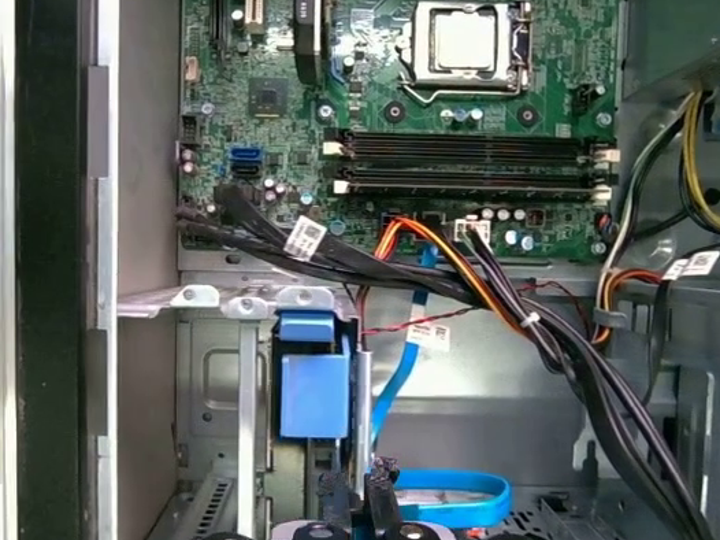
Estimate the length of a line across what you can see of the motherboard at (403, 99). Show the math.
Actual size ≈ 24.4 cm
Opposite edges: (181, 95), (614, 104)
Size in the image = √((614 - 181)² + (104 - 95)²) = 433 px
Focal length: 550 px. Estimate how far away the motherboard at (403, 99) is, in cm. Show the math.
Depth = focal length · actual size / size in the image = 550 · 24.4 / 433 = 31.0 cm
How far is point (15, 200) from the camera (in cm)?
15.0
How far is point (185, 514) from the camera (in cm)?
27.5
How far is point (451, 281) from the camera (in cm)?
26.0
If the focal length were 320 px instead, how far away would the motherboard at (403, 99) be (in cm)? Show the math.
Depth = focal length · actual size / size in the image = 320 · 24.4 / 433 = 18.0 cm
